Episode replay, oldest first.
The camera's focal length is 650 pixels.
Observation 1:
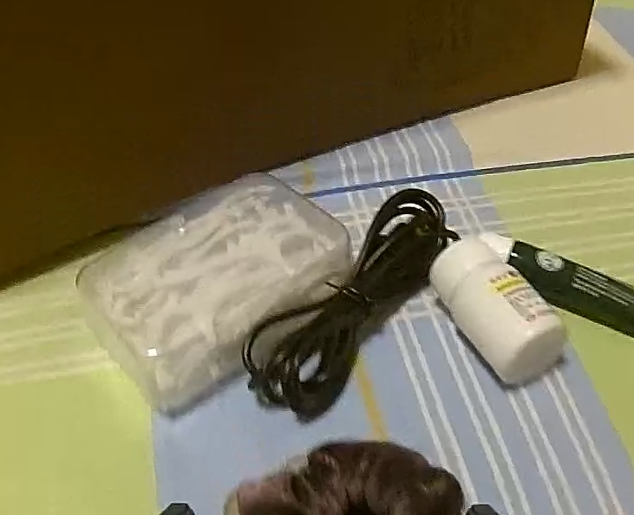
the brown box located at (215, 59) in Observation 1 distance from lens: 9.1 inches
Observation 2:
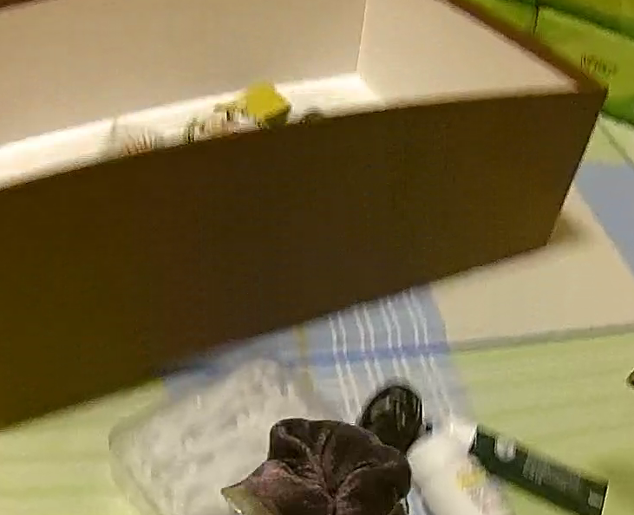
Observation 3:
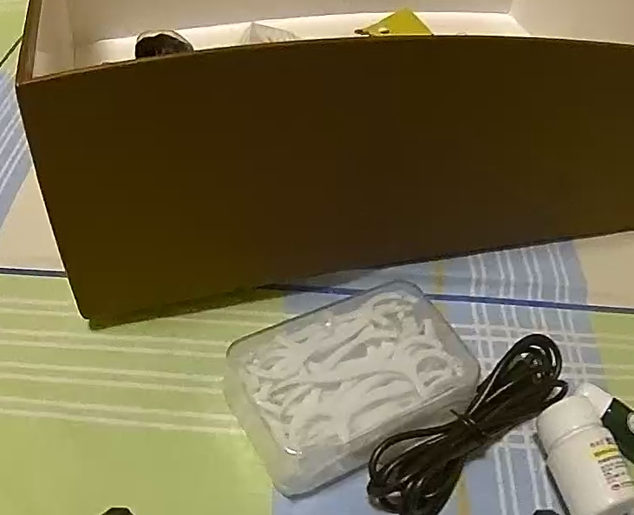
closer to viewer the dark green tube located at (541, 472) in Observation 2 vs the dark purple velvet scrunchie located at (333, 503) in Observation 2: the dark purple velvet scrunchie
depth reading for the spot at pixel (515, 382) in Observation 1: 7.7 inches
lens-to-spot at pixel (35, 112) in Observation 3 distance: 7.1 inches
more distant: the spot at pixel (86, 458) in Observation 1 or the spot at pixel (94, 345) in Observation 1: the spot at pixel (94, 345) in Observation 1
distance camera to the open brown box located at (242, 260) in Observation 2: 10.7 inches
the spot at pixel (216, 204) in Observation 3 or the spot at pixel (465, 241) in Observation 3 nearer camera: the spot at pixel (216, 204) in Observation 3
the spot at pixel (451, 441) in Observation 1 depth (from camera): 7.3 inches
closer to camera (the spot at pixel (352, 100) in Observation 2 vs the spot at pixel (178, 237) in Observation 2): the spot at pixel (178, 237) in Observation 2
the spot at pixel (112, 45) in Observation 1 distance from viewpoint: 8.1 inches
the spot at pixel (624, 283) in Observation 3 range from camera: 11.9 inches
